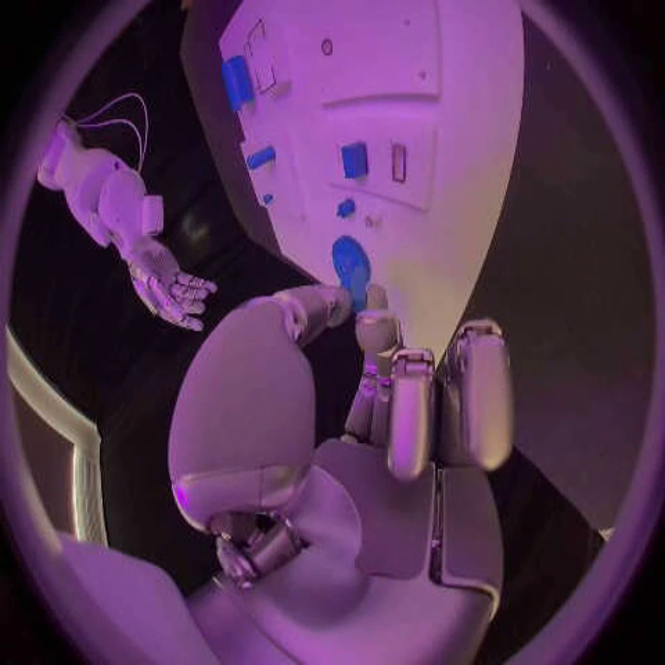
1. If I'm looking through this camera, how far away is the spot at pixel (279,200)?
27.5 centimeters.
2. Is the spot at pixel (432,266) out past 7 centimeters from the camera? Answer yes or no.
Yes.
3. Of the spot at pixel (349,148) and the spot at pixel (470,153), which one is farther from the camera?
The spot at pixel (349,148).
4. In this image, which is closer: the spot at pixel (302,126) or the spot at pixel (317,191)?
The spot at pixel (302,126).
5. Estimate depth: the spot at pixel (412,316).
22.2 centimeters.
